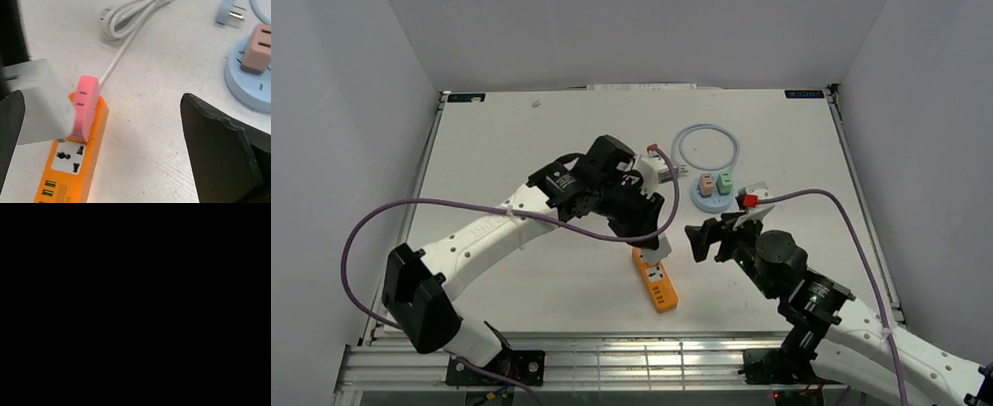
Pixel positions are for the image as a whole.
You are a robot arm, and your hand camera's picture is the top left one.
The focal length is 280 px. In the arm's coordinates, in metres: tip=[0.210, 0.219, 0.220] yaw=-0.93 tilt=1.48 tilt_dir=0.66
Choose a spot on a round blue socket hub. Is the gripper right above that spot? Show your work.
Round blue socket hub: pixel (268, 94)
Where the gripper would land: (140, 180)
Offset right in the image ≈ 0.152 m
Offset up in the image ≈ 0.082 m
Image right, in the arm's axes = (cos(yaw), sin(yaw)) = (cos(-0.93), sin(-0.93)) = (0.598, -0.802)
Image up, in the arm's axes = (-sin(yaw), cos(yaw)) = (0.802, 0.598)
Move = offset right · image right + offset up · image up = 0.152 · (0.598, -0.802) + 0.082 · (0.802, 0.598) = (0.157, -0.073) m
Goal = tip + move = (0.210, 0.219) + (0.157, -0.073) = (0.367, 0.146) m
Length of the move = √(0.157² + (-0.073)²) = 0.173 m
Lined up (within 0.02 m)? 0.173 ≥ 0.02, so no
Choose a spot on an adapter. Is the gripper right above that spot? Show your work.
Adapter: pixel (36, 101)
Where the gripper would land: (140, 180)
Offset right in the image ≈ -0.051 m
Offset up in the image ≈ 0.015 m
Image right, in the arm's axes = (cos(yaw), sin(yaw)) = (cos(-0.93), sin(-0.93)) = (0.598, -0.802)
Image up, in the arm's axes = (-sin(yaw), cos(yaw)) = (0.802, 0.598)
Move = offset right · image right + offset up · image up = -0.051 · (0.598, -0.802) + 0.015 · (0.802, 0.598) = (-0.018, 0.050) m
Goal = tip + move = (0.210, 0.219) + (-0.018, 0.050) = (0.192, 0.269) m
Length of the move = √((-0.018)² + 0.050²) = 0.053 m
Lined up (within 0.02 m)? 0.053 ≥ 0.02, so no
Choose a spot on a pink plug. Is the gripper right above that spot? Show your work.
Pink plug: pixel (85, 106)
Where the gripper would land: (140, 180)
Offset right in the image ≈ -0.044 m
Offset up in the image ≈ 0.055 m
Image right, in the arm's axes = (cos(yaw), sin(yaw)) = (cos(-0.93), sin(-0.93)) = (0.598, -0.802)
Image up, in the arm's axes = (-sin(yaw), cos(yaw)) = (0.802, 0.598)
Move = offset right · image right + offset up · image up = -0.044 · (0.598, -0.802) + 0.055 · (0.802, 0.598) = (0.018, 0.068) m
Goal = tip + move = (0.210, 0.219) + (0.018, 0.068) = (0.228, 0.287) m
Length of the move = √(0.018² + 0.068²) = 0.070 m
Lined up (within 0.02 m)? 0.070 ≥ 0.02, so no
